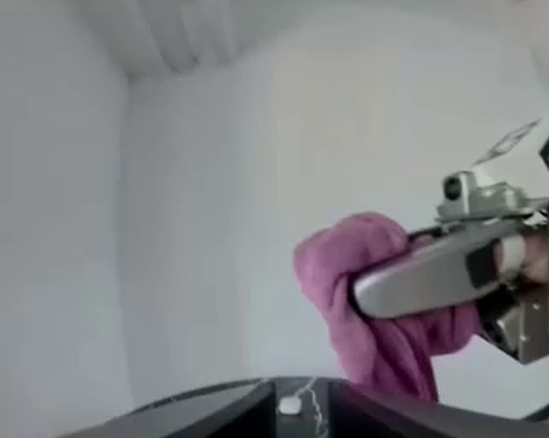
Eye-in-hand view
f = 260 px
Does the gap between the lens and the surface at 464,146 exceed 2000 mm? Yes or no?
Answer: No.
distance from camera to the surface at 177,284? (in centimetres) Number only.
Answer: 96.0
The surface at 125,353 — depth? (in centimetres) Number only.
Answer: 92.9
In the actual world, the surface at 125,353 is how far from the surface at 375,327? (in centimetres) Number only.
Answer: 117.7
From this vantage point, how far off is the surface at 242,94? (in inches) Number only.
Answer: 43.3
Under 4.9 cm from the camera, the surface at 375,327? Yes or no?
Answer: No.
